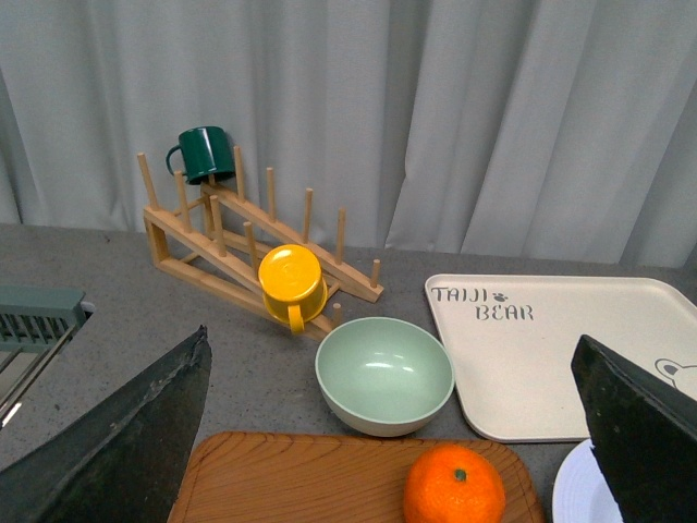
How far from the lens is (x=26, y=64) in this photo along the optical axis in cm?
57.7

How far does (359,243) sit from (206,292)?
0.835ft

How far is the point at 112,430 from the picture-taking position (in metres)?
0.067

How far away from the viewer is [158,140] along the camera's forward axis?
0.641 meters

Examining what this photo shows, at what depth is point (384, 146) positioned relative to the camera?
639 mm

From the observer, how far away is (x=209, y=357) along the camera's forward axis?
10.1cm

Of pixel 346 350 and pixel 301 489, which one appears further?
pixel 346 350

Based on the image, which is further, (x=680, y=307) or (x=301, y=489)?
(x=680, y=307)

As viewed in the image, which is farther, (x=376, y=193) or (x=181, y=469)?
(x=376, y=193)

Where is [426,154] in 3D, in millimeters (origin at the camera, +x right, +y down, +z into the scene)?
(112, -164, 626)

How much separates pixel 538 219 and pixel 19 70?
77.8 centimetres

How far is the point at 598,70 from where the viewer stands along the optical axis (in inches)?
22.55

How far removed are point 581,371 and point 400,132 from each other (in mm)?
579

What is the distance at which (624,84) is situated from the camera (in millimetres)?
581

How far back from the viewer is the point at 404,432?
15.20 inches

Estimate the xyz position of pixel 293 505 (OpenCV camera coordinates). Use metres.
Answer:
(-0.044, 0.192, 0.350)

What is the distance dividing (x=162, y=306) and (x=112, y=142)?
283 millimetres
